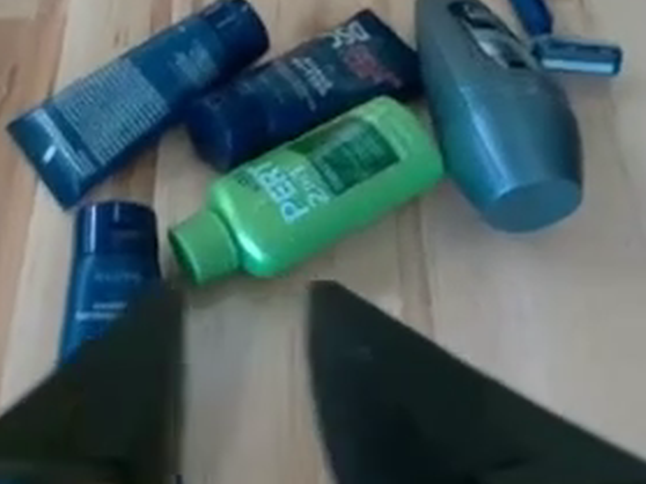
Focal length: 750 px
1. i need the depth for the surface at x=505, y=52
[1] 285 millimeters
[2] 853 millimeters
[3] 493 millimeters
1
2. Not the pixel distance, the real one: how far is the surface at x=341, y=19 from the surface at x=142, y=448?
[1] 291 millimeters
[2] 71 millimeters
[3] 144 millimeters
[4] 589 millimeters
1
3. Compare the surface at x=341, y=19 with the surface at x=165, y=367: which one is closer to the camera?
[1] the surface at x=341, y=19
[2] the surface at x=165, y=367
2
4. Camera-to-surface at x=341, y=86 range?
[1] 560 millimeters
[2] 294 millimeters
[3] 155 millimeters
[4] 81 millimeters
2
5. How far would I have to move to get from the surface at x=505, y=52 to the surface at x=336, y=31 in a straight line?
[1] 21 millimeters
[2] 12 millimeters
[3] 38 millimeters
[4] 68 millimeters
4
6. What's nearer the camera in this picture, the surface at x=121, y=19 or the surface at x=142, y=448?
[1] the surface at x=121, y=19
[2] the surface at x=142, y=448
2
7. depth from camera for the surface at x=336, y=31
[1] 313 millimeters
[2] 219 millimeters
1
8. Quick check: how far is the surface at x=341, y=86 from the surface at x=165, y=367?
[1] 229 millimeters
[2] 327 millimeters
1
